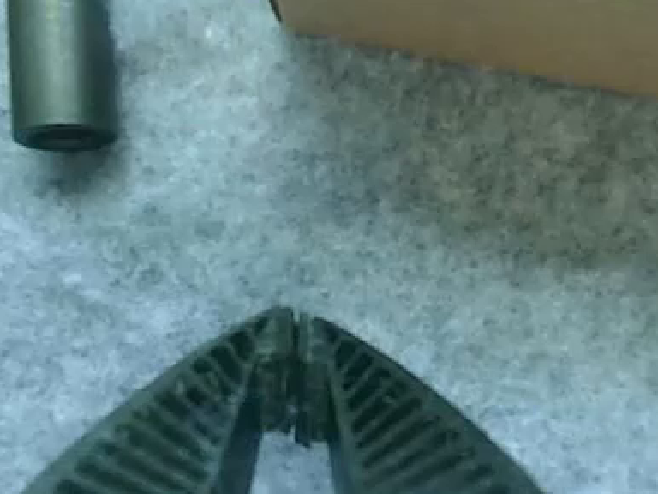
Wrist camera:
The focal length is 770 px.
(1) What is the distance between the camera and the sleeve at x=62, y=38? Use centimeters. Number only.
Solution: 13.2
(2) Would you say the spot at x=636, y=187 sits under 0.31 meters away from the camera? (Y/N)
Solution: Y
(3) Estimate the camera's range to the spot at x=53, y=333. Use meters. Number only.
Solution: 0.142
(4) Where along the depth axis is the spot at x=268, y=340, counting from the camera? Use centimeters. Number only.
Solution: 12.0
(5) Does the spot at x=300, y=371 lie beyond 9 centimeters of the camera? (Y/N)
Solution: Y
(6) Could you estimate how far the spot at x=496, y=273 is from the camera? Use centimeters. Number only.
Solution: 14.0
